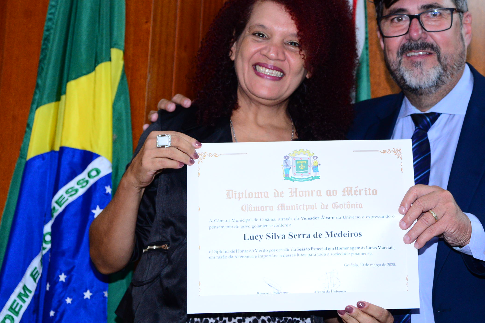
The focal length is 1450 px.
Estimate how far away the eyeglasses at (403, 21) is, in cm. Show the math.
Endpoints: (378, 27), (452, 18)
Actual size: about 13.5 cm
Size in pixels = sqrt((452 - 378)^2 + (27 - 18)^2) = 75 px
Depth = focal length * actual size / size in pixels = 1450 * 13.5 / 75 = 261.0 cm
